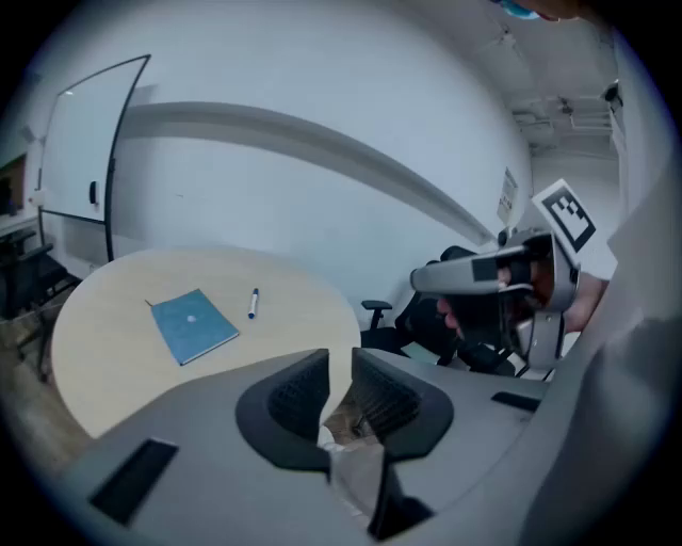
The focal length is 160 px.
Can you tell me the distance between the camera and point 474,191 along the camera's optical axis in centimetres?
107.8

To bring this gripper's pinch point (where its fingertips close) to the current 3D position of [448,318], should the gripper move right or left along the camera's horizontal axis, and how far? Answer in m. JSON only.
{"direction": "right", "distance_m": 0.110}

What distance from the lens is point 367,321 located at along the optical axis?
1.382 meters

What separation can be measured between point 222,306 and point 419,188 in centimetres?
131.3

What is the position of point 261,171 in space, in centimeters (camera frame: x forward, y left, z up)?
(76.8, 45.5, 57.2)

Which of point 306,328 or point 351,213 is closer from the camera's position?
point 306,328

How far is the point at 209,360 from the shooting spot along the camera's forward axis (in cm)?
25.1

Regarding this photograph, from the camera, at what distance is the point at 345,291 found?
3.961 feet

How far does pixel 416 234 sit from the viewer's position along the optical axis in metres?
1.198

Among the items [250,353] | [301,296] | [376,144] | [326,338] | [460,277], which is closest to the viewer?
[460,277]

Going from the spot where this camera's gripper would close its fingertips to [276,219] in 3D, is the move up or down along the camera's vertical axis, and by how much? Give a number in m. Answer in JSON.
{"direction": "up", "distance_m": 0.369}

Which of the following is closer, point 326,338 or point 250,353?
point 250,353

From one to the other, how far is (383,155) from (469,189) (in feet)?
2.849

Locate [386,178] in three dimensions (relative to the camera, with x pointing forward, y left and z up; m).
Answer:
(0.975, -0.297, 0.631)

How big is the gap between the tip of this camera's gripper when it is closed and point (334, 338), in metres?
0.379

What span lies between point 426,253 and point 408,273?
24.1 centimetres

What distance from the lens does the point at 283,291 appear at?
0.609 metres

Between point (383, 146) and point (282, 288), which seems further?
point (383, 146)

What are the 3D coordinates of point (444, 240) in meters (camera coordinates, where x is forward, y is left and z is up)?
(1.310, -0.936, 0.289)

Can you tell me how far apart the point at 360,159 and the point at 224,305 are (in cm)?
104.7

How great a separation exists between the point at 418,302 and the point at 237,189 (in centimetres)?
139.4

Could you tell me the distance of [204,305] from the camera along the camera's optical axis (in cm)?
37.1

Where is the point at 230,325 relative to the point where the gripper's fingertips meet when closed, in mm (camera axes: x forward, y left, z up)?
(247, 296, -85)

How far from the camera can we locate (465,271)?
0.113 meters

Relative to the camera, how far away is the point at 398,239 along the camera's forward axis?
3.835 feet

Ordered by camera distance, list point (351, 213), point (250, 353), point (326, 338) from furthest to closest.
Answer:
point (351, 213)
point (326, 338)
point (250, 353)

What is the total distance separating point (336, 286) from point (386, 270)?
1.362 feet
